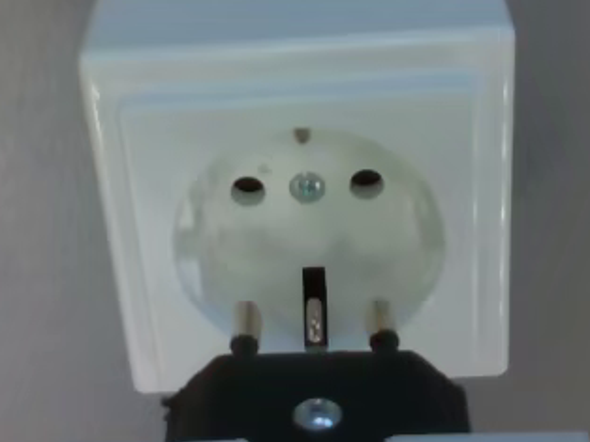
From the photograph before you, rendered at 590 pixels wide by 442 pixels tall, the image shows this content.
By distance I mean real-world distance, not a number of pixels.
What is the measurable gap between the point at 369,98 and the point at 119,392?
117 mm

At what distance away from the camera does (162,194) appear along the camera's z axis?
0.160 m

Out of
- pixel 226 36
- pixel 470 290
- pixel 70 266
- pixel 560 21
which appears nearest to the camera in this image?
pixel 226 36

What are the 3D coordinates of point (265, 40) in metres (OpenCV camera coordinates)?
(-0.004, -0.024, 0.150)

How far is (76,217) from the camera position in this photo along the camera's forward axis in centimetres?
22.1

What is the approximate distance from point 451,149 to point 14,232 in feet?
0.331

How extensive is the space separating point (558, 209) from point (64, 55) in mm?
98

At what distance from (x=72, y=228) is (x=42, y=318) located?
23 millimetres

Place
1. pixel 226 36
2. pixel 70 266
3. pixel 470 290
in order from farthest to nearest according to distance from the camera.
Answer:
pixel 70 266
pixel 470 290
pixel 226 36

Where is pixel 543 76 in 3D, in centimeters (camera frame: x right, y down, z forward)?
(4.5, -2.6, 20.5)

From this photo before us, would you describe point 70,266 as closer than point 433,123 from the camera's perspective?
No

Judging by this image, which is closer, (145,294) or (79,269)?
(145,294)

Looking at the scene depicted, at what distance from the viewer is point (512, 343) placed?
238 mm

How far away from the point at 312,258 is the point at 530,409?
0.086 m

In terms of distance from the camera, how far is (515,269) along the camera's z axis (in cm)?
22.8

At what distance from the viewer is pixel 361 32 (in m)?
0.151

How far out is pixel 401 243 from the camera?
0.178 metres

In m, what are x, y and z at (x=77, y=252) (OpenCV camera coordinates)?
(-0.043, 0.006, 0.225)

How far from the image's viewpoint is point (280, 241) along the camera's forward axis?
0.183m

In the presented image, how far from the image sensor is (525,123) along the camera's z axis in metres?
0.210

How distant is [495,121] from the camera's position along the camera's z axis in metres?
0.157

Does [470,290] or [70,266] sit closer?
[470,290]

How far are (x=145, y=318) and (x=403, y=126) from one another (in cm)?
4.9
